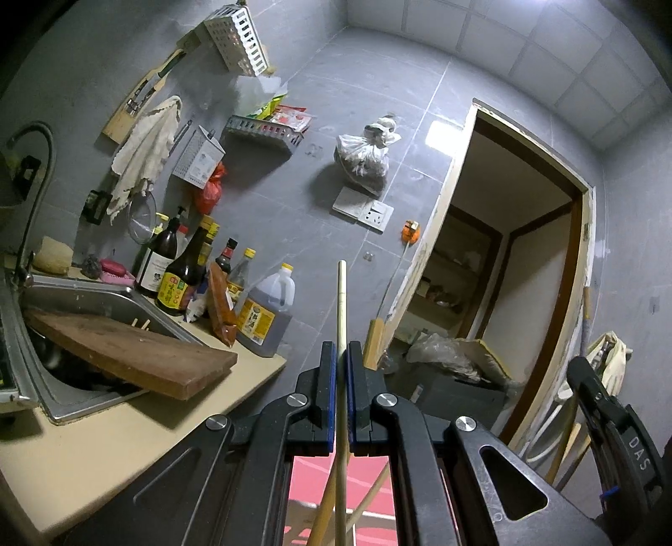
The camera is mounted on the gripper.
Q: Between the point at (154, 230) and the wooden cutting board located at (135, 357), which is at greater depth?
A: The point at (154, 230), it's more distant.
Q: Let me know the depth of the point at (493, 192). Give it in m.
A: Depth: 1.693 meters.
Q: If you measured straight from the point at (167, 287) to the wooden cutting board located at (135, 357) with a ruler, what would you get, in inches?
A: Roughly 14.1 inches.
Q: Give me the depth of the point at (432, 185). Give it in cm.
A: About 76.5 centimeters.
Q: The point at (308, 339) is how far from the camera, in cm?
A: 74.0 centimeters from the camera.
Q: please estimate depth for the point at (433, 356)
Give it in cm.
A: Maybe 121.2 centimeters.
